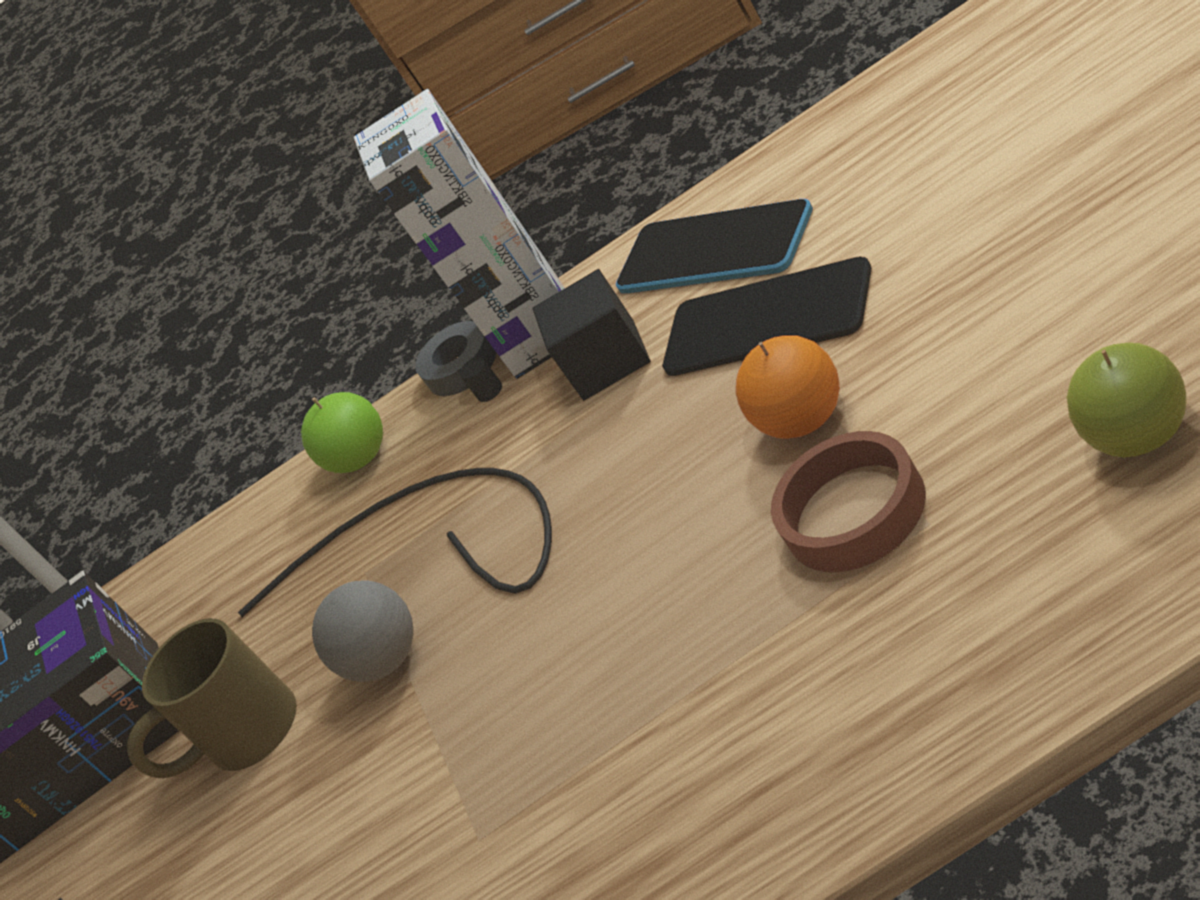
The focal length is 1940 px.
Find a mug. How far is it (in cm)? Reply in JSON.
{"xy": [219, 708], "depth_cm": 126.8}
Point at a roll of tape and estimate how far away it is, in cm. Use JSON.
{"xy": [444, 353], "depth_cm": 150.9}
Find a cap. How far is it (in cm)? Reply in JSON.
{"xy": [481, 379], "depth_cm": 144.1}
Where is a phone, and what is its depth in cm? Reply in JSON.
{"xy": [715, 246], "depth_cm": 143.1}
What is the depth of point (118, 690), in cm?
133.1
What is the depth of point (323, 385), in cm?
320.9
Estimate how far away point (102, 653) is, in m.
1.314
